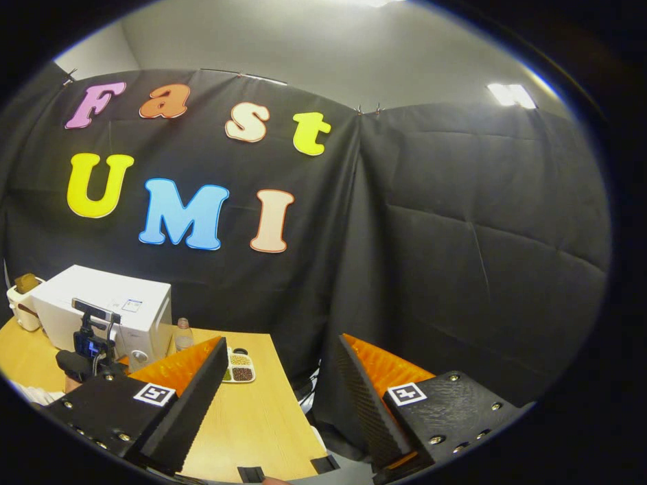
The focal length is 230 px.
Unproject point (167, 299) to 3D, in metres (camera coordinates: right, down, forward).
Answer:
(-0.478, 0.204, 0.534)

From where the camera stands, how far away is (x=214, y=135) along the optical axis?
2.326 ft

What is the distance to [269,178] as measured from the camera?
0.842m

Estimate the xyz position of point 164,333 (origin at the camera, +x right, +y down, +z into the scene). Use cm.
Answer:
(-46.5, 31.7, 47.5)

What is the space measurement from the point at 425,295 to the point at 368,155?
2.447 feet

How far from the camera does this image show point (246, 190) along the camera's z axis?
0.800m

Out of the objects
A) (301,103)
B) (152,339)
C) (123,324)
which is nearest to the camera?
(123,324)

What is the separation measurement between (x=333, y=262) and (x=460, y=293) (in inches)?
21.55

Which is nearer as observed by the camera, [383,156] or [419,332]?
[419,332]

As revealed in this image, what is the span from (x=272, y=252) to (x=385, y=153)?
707 millimetres

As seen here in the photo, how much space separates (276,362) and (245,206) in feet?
2.209

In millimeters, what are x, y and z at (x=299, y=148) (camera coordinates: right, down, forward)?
(-91, -480, 900)

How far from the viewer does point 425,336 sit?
0.610 m

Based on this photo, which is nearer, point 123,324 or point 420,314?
point 123,324

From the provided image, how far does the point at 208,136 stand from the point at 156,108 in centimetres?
32.2

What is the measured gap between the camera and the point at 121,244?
0.563 meters

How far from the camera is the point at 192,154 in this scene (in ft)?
2.216

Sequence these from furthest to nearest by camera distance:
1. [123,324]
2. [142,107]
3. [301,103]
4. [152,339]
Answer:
[301,103] > [142,107] > [152,339] > [123,324]

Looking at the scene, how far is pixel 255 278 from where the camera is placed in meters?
0.846

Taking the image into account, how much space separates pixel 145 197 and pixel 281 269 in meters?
0.653

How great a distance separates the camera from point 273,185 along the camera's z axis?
0.854 metres

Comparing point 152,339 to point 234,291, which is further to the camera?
point 234,291

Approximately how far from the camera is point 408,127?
2.700 feet
